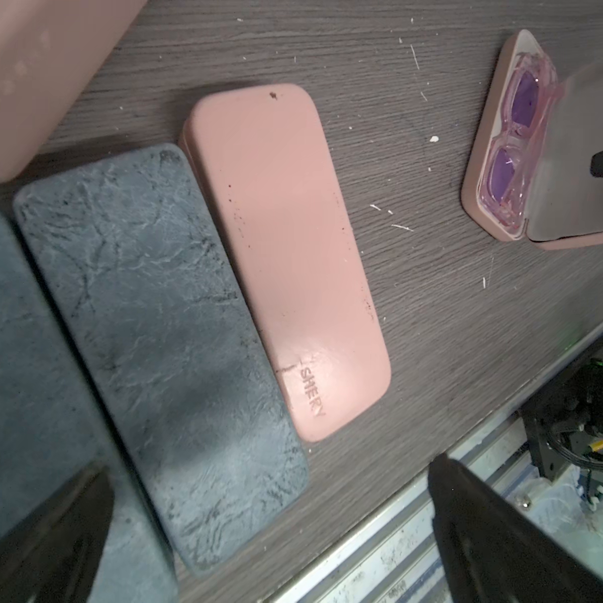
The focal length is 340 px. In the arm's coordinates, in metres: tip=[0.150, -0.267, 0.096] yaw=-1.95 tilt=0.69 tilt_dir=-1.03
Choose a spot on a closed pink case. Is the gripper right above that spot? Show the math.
Closed pink case: at (286, 261)
Where the gripper would land: (213, 431)
Gap right in the image: about 0.035 m
Gap up in the image: about 0.068 m
Image right, in the arm's axes = (cos(yaw), sin(yaw)) = (cos(-1.95), sin(-1.95)) = (-0.370, -0.929)
Image up, in the arm's axes = (-sin(yaw), cos(yaw)) = (0.929, -0.370)
Move = gap right * image right + gap up * image up = 0.035 * (-0.370, -0.929) + 0.068 * (0.929, -0.370) = (0.050, -0.058) m
Target = tip + move = (0.150, -0.267) + (0.050, -0.058) = (0.200, -0.325) m
Length of the move = sqrt(0.050^2 + (-0.058)^2) = 0.077 m
Lined up (within 0.02 m)? 0.077 >= 0.02, so no
